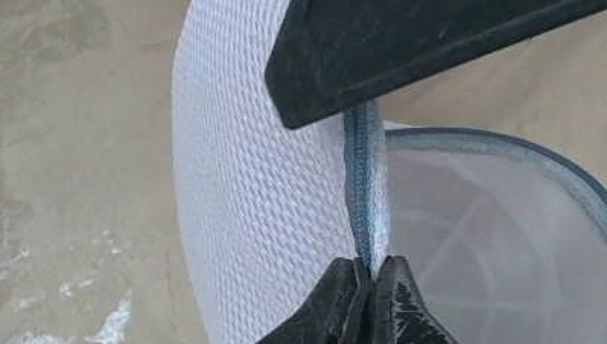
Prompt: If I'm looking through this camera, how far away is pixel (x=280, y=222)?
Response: Looking through the camera, pixel (x=280, y=222) is about 16.0 cm away.

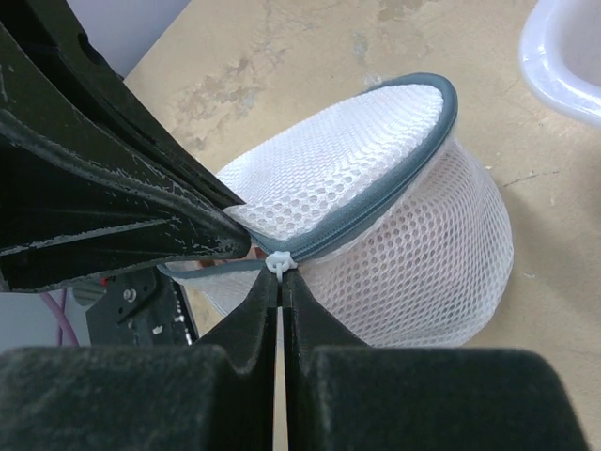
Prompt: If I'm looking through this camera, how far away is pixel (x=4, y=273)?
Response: Looking through the camera, pixel (x=4, y=273) is about 11.4 cm away.

